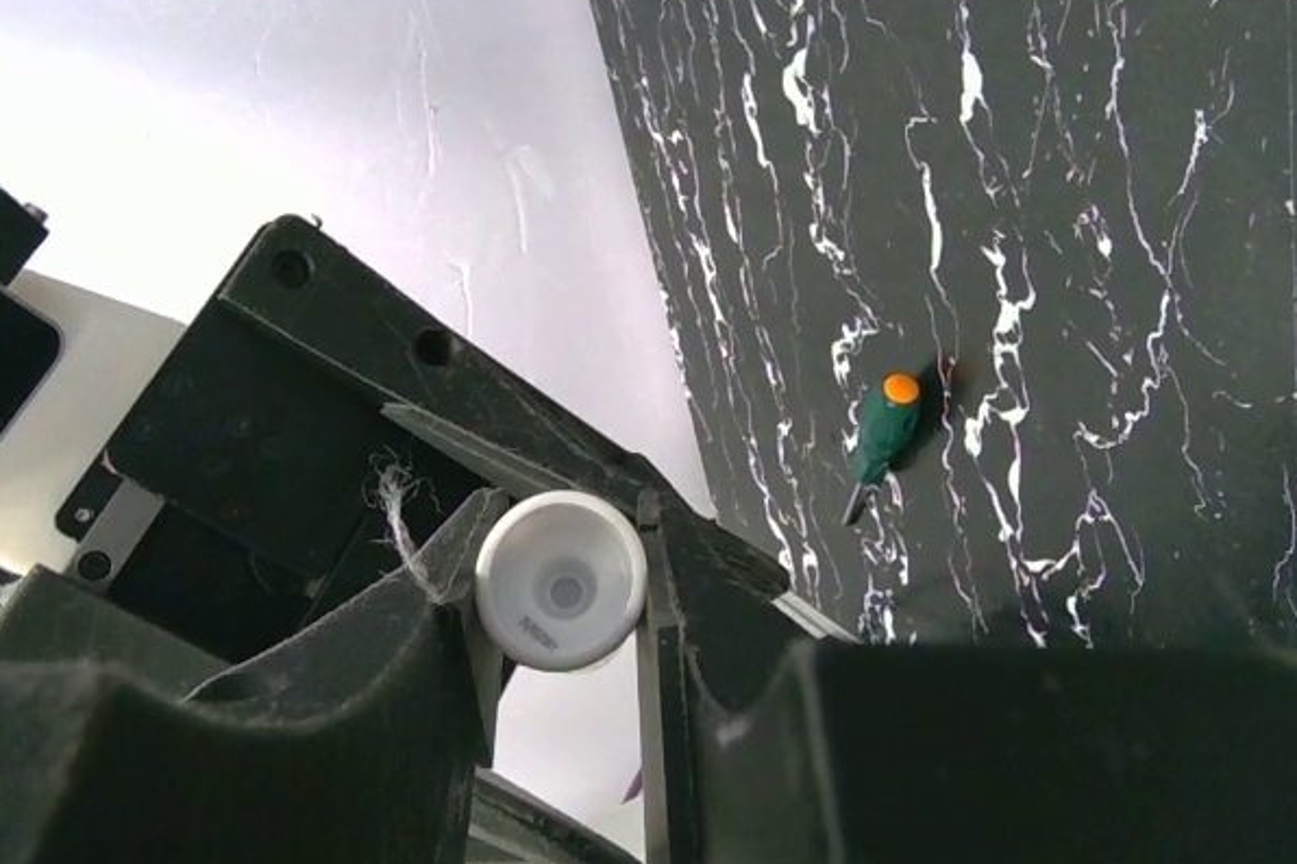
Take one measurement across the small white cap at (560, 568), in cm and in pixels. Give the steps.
Real size ~ 2.1 cm
Endpoints: (560, 492), (560, 669)
Apparent size = 669 - 492 = 177 px
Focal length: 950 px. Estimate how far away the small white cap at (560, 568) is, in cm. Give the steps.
Depth = focal length * real size / apparent size = 950 * 2.1 / 177 = 11.3 cm
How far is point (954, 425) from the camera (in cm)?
45.6
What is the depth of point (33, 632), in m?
0.163
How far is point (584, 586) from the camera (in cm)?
11.4
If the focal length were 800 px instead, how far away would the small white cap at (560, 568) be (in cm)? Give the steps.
Depth = focal length * real size / apparent size = 800 * 2.1 / 177 = 9.5 cm
